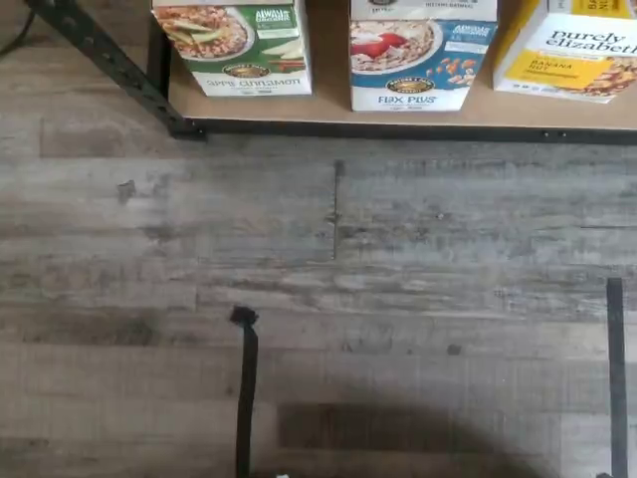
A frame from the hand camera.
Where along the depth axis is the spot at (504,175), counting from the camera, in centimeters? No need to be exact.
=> It's about 77 cm away.
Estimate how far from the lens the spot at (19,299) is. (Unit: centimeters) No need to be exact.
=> I'd estimate 81 cm.
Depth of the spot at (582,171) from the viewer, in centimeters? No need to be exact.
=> The depth is 77 cm.
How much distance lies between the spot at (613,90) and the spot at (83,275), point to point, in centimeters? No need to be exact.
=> About 68 cm apart.
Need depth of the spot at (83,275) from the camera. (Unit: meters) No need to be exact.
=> Close to 0.80 m.
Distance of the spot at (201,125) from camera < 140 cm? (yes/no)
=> Yes.
